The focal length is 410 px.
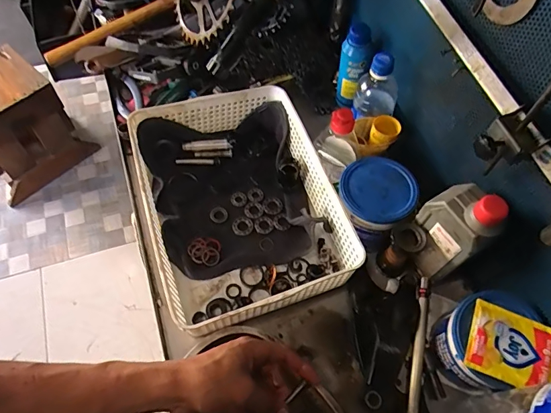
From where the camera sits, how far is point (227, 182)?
2.109 feet

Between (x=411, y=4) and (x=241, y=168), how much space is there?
1.076 feet

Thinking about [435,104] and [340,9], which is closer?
[435,104]

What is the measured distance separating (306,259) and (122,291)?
1.013 metres

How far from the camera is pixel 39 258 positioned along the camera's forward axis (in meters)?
1.448

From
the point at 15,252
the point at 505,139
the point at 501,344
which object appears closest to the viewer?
the point at 505,139

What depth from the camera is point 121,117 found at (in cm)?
68.6

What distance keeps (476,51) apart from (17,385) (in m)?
0.549

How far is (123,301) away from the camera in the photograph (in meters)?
1.390

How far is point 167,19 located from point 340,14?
0.317m

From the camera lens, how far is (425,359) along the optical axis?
51.9 cm

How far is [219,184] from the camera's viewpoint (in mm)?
640

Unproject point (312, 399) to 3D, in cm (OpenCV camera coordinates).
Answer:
(4.4, 22.9, 48.9)

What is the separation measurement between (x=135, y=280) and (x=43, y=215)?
46.0 centimetres

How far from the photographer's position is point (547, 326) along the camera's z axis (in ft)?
1.521

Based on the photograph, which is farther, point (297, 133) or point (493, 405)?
point (297, 133)

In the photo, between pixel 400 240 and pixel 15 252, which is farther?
pixel 15 252

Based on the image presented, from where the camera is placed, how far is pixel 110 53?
2.366 feet

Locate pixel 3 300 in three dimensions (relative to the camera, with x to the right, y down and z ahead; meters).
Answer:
(-0.902, 0.312, 1.368)

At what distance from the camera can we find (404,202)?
0.545 metres

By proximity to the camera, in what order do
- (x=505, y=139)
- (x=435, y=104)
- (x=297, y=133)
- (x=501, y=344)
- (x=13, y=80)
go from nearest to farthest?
(x=505, y=139) → (x=501, y=344) → (x=435, y=104) → (x=297, y=133) → (x=13, y=80)

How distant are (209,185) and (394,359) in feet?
1.166

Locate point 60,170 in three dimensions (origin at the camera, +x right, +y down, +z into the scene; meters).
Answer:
(-0.838, -0.140, 1.607)
